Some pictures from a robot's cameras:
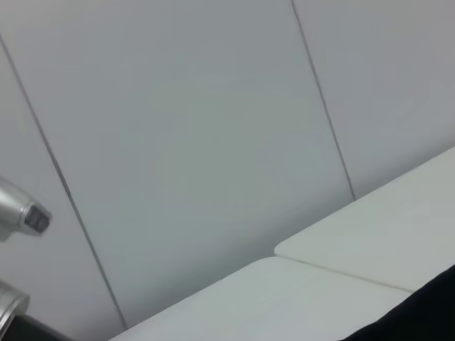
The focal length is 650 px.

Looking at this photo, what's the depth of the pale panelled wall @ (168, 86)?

Around 851 mm

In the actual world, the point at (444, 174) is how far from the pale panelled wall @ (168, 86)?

Around 399 mm

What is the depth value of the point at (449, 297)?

Around 603 mm

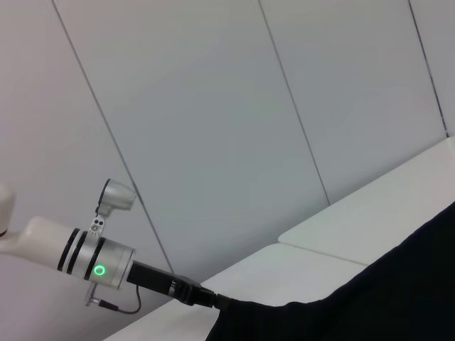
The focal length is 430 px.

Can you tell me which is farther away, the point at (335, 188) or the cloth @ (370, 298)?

The point at (335, 188)

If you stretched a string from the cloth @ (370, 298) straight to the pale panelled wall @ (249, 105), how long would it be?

Around 479 mm

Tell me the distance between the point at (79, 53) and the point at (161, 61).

Around 145 mm

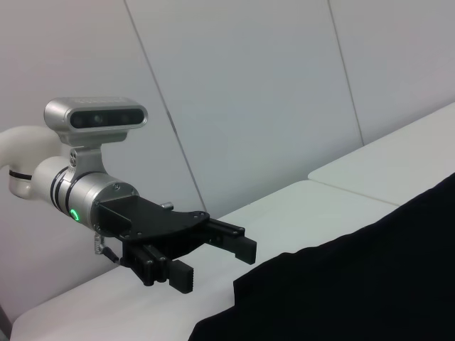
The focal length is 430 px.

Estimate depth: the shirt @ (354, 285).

Around 487 mm

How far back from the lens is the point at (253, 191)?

Around 909 mm

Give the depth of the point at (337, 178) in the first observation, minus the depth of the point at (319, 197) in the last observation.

225 mm

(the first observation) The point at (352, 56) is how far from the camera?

Around 967 mm

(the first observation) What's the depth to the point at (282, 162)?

Around 938 mm

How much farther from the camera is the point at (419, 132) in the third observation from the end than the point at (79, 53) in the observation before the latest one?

275 mm

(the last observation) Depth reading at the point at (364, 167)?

Around 816 mm

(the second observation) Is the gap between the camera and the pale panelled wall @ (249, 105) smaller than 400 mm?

No

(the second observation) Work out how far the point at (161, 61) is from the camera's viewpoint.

Around 817 mm

